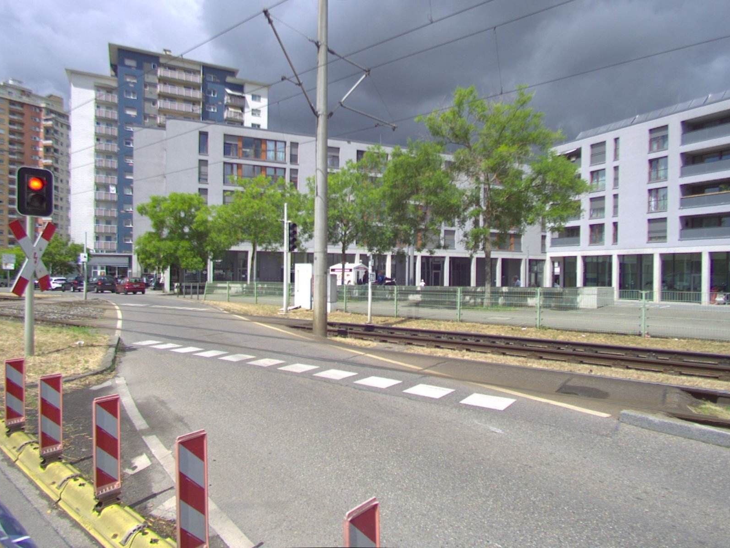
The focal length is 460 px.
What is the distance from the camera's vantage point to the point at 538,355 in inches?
361

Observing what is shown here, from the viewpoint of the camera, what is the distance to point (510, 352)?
31.1 ft

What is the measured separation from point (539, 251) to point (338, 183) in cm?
4711

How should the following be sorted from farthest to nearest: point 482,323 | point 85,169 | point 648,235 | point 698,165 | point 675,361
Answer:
1. point 85,169
2. point 648,235
3. point 698,165
4. point 482,323
5. point 675,361

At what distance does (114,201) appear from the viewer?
77341 millimetres

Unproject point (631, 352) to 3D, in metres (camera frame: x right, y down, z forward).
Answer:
(5.44, 1.55, 9.57)

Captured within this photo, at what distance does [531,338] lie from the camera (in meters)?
12.3

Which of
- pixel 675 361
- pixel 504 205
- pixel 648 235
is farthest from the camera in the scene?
pixel 648 235

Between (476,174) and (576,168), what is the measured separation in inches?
141

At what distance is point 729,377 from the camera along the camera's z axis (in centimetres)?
743

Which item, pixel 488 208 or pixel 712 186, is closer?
pixel 488 208

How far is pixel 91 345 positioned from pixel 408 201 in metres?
13.6

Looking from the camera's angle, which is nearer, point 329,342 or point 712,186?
point 329,342

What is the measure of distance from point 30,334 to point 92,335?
1801 millimetres

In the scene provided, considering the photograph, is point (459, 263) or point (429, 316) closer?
point (429, 316)

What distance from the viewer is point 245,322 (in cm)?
1479

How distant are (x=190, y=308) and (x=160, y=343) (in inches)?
517

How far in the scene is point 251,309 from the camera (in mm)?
19590

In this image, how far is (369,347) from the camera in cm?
1033

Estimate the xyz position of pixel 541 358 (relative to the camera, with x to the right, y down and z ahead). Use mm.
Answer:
(3414, 1586, 9020)

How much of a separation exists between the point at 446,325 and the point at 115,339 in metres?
9.40

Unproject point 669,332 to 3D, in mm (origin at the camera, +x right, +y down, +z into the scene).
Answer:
(7986, 1486, 12345)

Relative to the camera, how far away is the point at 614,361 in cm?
834
